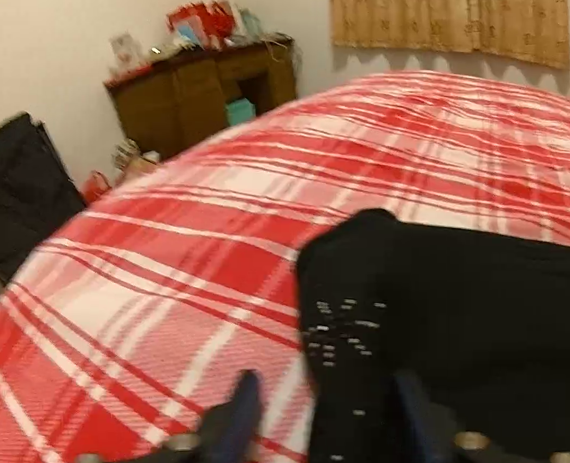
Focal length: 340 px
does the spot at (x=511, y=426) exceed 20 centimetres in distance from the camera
no
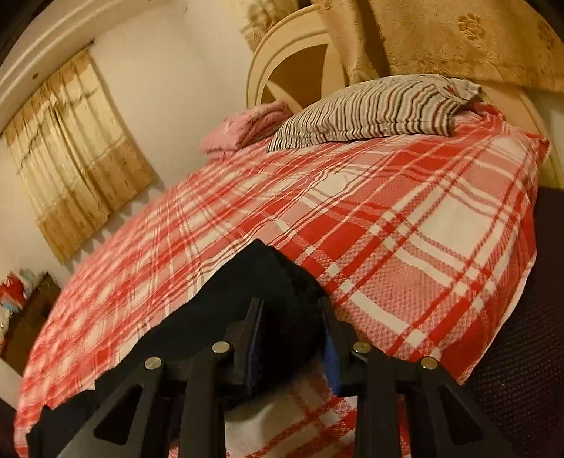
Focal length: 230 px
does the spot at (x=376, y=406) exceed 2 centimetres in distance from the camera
yes
